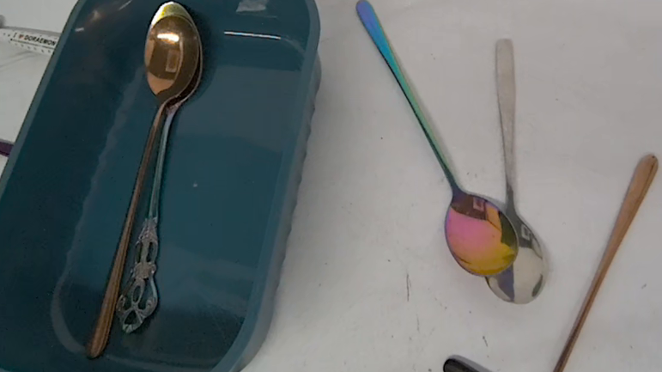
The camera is 36 centimetres above the table.
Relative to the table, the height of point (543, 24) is 0 centimetres.
